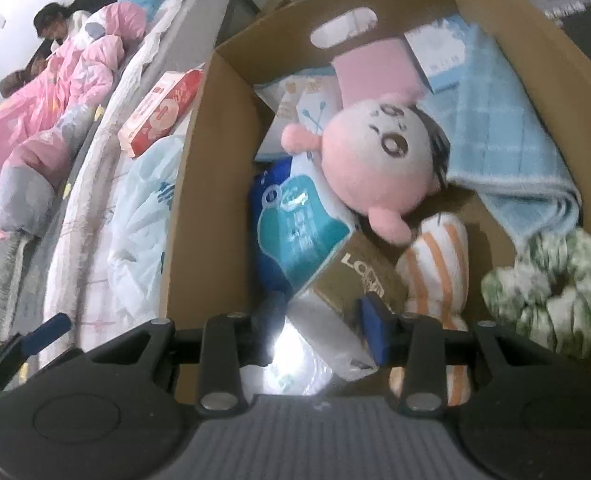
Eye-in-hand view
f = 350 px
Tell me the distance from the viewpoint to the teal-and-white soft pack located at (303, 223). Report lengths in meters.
0.254 m
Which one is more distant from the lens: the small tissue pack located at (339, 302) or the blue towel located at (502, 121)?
the blue towel
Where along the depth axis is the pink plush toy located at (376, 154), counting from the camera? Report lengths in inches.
8.6 in
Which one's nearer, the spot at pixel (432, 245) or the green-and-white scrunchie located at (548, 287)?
the green-and-white scrunchie located at (548, 287)
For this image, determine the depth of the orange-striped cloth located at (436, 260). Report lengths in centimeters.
20.4 cm
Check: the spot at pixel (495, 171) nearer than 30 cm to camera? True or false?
true
